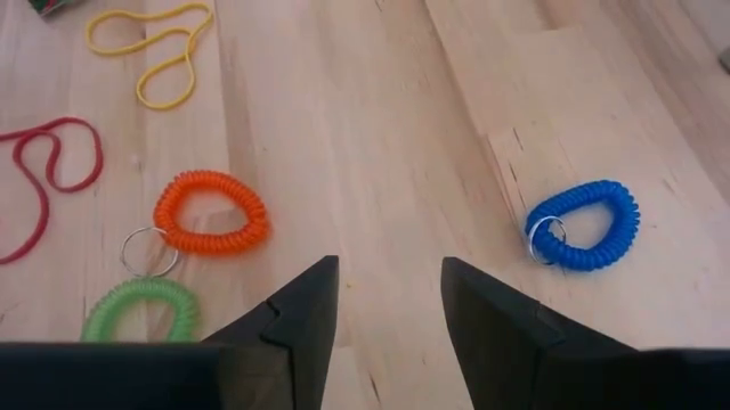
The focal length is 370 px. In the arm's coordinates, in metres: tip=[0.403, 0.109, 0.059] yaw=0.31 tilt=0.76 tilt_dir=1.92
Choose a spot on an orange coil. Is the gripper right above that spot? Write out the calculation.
Orange coil: pixel (207, 244)
Where the gripper would land: (390, 304)
Error right in the image ≈ -0.087 m
Error up in the image ≈ 0.027 m
Image right, in the arm's axes = (cos(yaw), sin(yaw)) = (cos(0.31), sin(0.31)) = (0.952, 0.305)
Image up, in the arm's axes = (-sin(yaw), cos(yaw)) = (-0.305, 0.952)
Move = error right × image right + error up × image up = -0.087 × (0.952, 0.305) + 0.027 × (-0.305, 0.952) = (-0.091, -0.001) m
Goal = tip + move = (0.403, 0.109) + (-0.091, -0.001) = (0.312, 0.108) m
Distance to move = √((-0.091)² + (-0.001)²) = 0.091 m
Lined up (within 0.02 m)? 0.091 ≥ 0.02, so no
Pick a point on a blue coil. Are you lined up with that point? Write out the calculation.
Blue coil: pixel (607, 193)
Where the gripper would land: (390, 304)
Error right in the image ≈ 0.109 m
Error up in the image ≈ 0.053 m
Image right, in the arm's axes = (cos(yaw), sin(yaw)) = (cos(0.31), sin(0.31)) = (0.952, 0.305)
Image up, in the arm's axes = (-sin(yaw), cos(yaw)) = (-0.305, 0.952)
Move = error right × image right + error up × image up = 0.109 × (0.952, 0.305) + 0.053 × (-0.305, 0.952) = (0.088, 0.084) m
Goal = tip + move = (0.403, 0.109) + (0.088, 0.084) = (0.491, 0.193) m
Distance to move = √(0.088² + 0.084²) = 0.122 m
Lined up (within 0.02 m)? 0.122 ≥ 0.02, so no
